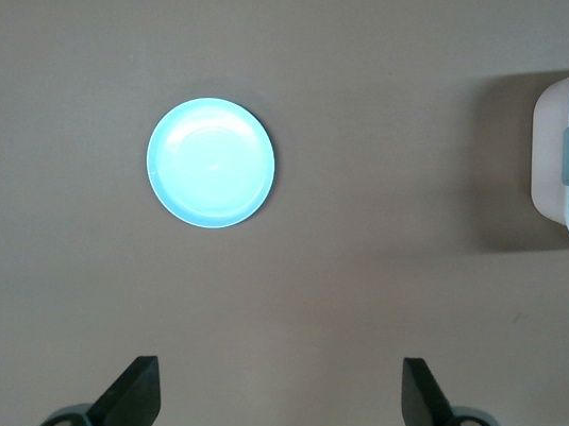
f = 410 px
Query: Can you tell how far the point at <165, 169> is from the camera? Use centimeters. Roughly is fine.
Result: 61 centimeters.
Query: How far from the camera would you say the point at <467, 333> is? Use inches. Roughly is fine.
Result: 25 inches.
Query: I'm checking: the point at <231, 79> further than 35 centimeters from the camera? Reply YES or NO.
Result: YES.
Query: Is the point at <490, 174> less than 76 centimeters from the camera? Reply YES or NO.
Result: YES.
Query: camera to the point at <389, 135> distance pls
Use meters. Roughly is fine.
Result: 0.59 meters.
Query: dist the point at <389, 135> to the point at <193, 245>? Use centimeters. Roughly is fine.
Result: 34 centimeters.
